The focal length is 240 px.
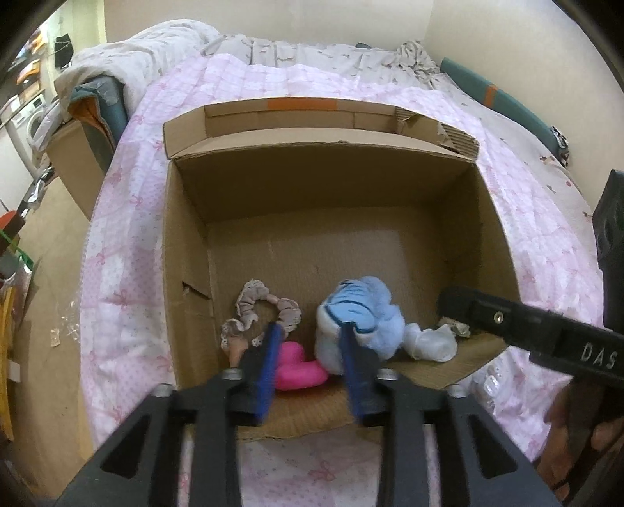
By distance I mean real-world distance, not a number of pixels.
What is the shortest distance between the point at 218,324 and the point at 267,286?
0.059m

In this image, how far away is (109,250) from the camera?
0.230 m

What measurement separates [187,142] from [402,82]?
1.109m

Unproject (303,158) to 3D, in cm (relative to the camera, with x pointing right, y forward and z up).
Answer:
(-0.5, 16.7, 8.0)

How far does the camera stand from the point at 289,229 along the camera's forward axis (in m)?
0.246

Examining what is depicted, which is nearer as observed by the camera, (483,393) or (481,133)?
(483,393)

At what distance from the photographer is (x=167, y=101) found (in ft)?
1.106

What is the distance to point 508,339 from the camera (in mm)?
83

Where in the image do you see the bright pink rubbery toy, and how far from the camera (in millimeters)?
(298, 369), 176 millimeters

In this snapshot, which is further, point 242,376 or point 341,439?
point 341,439

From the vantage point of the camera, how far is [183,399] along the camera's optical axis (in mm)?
67

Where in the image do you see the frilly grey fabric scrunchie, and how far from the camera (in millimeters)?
(254, 307), 218 millimeters

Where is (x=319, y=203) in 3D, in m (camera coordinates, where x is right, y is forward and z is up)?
(0.011, 0.245, 0.065)

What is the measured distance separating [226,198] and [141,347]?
17.2cm

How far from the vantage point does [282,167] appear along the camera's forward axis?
174 millimetres

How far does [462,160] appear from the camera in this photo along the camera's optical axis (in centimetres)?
18.8

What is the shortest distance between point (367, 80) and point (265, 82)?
1.331 feet

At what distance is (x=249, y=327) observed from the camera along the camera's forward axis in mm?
201

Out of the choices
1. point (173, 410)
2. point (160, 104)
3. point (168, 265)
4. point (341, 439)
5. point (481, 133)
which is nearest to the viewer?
point (173, 410)

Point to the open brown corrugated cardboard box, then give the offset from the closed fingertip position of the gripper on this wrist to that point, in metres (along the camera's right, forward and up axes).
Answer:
(187, 249), offset (-0.089, 0.029, 0.046)
